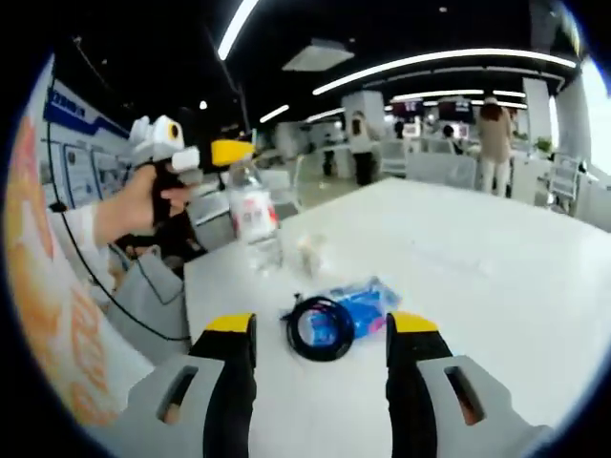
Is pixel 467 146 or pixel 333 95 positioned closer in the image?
pixel 467 146

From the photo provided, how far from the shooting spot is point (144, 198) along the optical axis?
20.1 cm

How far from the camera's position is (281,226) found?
79.6 cm

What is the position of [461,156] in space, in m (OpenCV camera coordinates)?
(0.793, -0.362, 0.857)

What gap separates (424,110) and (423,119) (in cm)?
18.6

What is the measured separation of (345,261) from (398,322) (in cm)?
42.4

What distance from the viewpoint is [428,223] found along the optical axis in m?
0.593

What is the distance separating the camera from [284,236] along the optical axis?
0.711 metres

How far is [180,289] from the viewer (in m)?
0.481

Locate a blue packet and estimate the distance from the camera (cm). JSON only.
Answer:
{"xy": [361, 303], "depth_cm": 32.1}

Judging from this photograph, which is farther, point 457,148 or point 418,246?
point 457,148

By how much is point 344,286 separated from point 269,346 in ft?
0.655

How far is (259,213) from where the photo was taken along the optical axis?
0.766 feet

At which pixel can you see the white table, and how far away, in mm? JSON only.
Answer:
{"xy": [477, 278], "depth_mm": 330}

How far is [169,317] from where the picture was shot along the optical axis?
13.75 inches

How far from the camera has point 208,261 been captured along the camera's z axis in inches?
24.64

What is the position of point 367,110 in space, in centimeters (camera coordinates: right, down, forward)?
(117.0, -262.0, 408.2)

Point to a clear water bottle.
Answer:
[255,218]

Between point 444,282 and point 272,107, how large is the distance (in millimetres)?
5481

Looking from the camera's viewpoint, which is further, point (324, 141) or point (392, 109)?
point (324, 141)

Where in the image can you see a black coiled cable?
[319,329]
